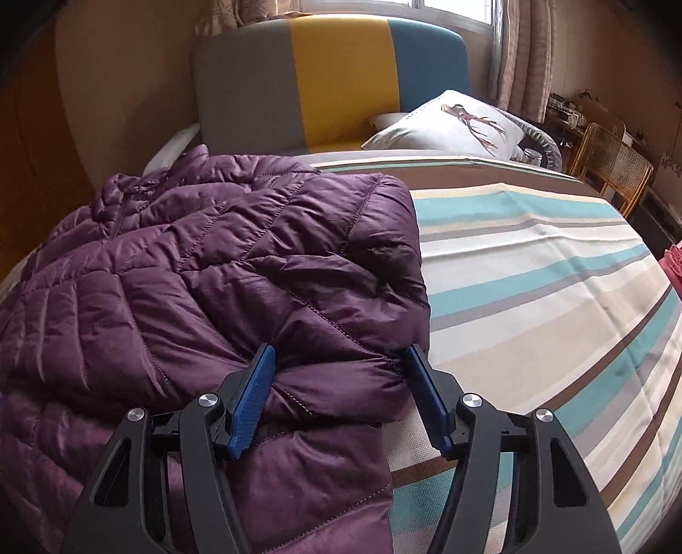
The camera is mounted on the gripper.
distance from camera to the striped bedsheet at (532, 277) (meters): 0.164
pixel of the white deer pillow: (452, 123)
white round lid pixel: White round lid not found.
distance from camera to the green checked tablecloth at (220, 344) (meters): Not found.
